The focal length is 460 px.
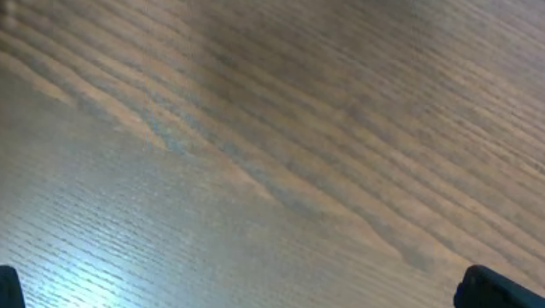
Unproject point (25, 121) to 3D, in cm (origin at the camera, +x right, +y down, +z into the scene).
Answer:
(-14.7, -1.9, 25.7)

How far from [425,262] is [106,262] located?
19.5 centimetres

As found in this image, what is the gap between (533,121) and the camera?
311mm

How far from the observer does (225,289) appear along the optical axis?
0.274m

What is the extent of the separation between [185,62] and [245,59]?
0.122 ft

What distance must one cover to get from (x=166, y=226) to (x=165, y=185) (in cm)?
2.4

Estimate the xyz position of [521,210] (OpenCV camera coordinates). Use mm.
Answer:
(160, 36, 307)

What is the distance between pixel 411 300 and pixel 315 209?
83 millimetres

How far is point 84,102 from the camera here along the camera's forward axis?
26.3 centimetres

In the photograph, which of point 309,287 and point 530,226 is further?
point 530,226

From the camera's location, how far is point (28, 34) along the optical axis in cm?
25.8

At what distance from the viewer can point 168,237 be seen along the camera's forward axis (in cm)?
26.9

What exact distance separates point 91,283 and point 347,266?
6.05 inches

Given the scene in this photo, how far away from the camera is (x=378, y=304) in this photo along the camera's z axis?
289 mm

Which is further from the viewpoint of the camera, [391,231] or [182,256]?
[391,231]

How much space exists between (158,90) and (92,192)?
0.237 feet

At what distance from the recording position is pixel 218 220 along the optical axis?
0.900 feet

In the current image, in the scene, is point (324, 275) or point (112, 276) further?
point (324, 275)

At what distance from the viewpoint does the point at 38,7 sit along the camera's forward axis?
0.260 meters

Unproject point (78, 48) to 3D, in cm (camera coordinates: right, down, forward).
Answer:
(-11.7, -6.4, 26.3)

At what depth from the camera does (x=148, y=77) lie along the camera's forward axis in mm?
270
